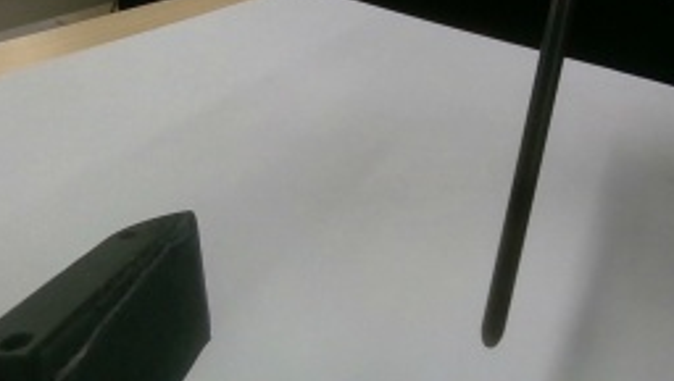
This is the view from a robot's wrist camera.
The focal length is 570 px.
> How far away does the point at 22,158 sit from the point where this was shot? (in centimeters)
33 cm.
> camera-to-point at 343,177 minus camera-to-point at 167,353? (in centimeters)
25 cm.
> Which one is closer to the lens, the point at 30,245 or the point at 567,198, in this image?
The point at 30,245.
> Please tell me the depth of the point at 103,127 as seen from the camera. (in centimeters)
37 cm.
